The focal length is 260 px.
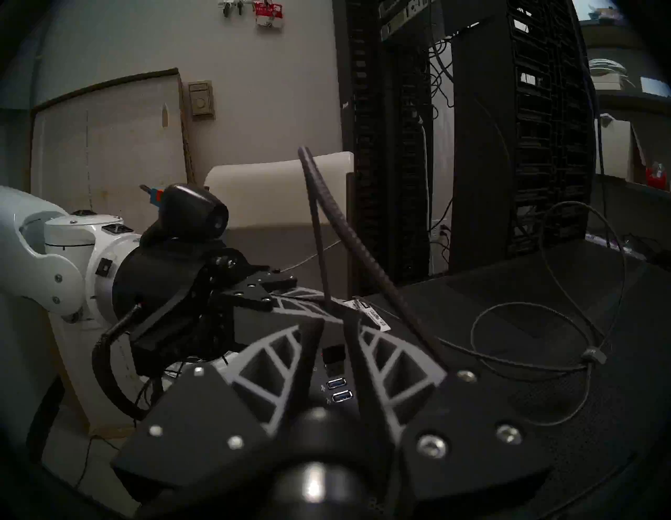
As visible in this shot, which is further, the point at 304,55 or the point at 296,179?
the point at 304,55

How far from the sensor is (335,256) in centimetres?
116.5

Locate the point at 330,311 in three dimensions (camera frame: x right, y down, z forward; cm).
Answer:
(-0.1, 3.7, 16.3)

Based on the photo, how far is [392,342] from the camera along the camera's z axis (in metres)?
0.09

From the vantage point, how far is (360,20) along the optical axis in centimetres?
79.9

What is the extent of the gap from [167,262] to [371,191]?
942 millimetres

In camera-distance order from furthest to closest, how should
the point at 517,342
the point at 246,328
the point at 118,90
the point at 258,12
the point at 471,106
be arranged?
the point at 258,12
the point at 118,90
the point at 471,106
the point at 517,342
the point at 246,328

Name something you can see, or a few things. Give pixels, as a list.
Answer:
- silver bead (594, 357)
- small black plug (333, 352)

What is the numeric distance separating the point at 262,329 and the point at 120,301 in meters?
0.10

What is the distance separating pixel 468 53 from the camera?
0.38m

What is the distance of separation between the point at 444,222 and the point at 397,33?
0.86 metres

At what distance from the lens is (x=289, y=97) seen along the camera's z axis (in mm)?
931

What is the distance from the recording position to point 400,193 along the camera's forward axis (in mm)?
1038

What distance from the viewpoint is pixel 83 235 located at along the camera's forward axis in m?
0.17

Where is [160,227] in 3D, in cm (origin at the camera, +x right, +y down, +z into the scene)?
(-11.8, -1.8, 16.4)

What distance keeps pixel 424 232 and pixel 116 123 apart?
4.123ft

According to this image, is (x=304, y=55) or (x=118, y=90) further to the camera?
(x=304, y=55)

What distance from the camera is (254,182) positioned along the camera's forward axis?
30.18 inches
